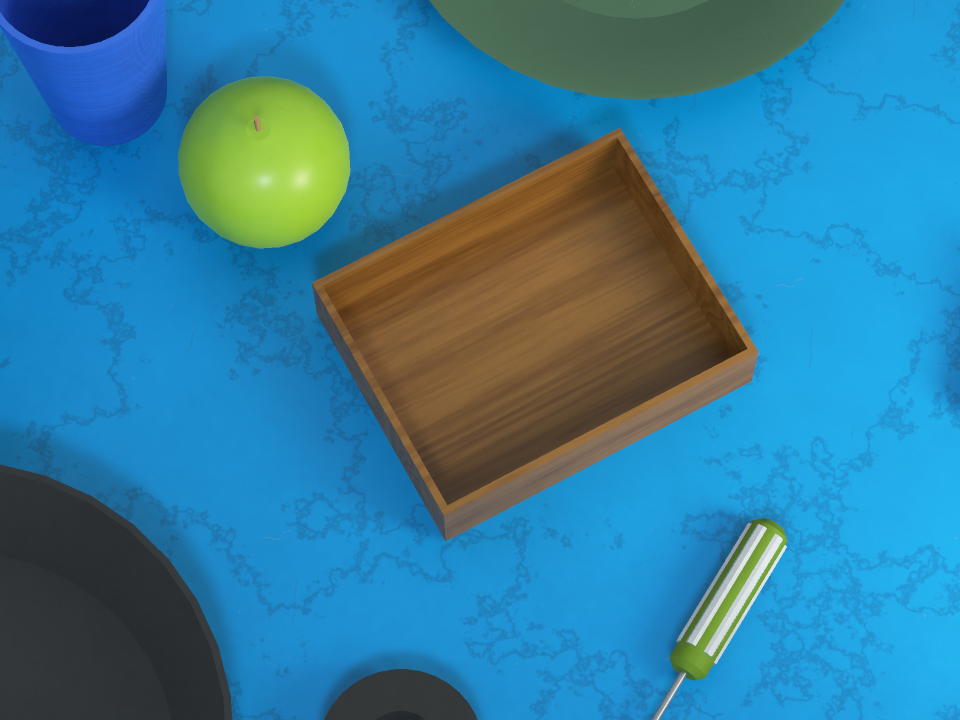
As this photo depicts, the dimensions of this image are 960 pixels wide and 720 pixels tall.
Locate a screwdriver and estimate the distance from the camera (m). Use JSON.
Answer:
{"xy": [725, 603], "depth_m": 1.198}

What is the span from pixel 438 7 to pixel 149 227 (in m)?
0.160

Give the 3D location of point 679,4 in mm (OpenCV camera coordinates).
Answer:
(89, -159, 1309)

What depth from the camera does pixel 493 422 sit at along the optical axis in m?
1.242

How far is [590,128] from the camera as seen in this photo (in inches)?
50.89

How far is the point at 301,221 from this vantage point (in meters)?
1.232

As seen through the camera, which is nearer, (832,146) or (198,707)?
(198,707)

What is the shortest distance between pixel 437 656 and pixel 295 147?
0.719 feet

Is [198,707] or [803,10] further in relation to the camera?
[803,10]

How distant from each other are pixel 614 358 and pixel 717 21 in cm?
16.5

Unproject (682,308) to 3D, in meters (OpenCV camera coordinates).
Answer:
(0.087, -0.022, 1.259)

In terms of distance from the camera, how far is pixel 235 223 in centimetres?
122.9

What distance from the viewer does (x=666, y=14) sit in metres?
1.308

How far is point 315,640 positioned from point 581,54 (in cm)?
28.6

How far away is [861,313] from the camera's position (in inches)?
49.66

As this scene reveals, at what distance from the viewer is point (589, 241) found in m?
1.270

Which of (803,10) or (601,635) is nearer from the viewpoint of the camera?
(601,635)

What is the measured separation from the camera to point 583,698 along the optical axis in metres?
1.203
